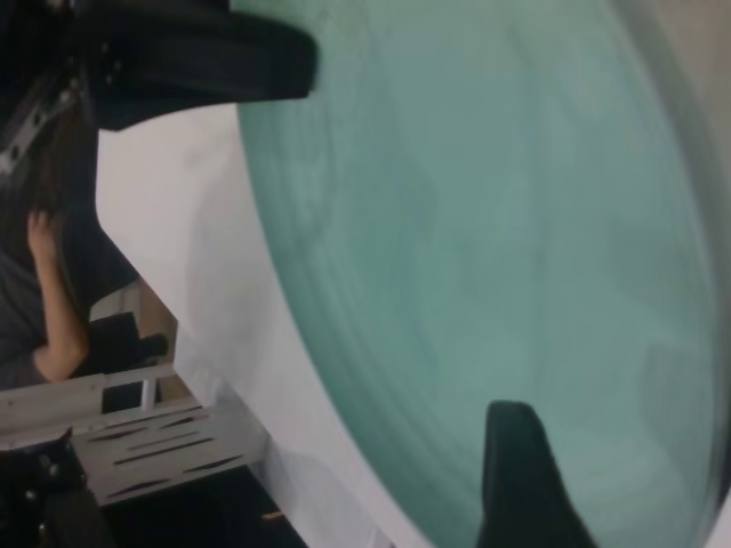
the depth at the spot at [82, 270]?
Around 1752 millimeters.
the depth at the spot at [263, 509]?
Around 1153 millimeters.
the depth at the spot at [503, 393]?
Around 257 millimeters.
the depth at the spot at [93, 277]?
Around 1792 millimeters.
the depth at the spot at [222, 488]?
Around 1163 millimeters.
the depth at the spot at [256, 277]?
Around 462 millimeters.
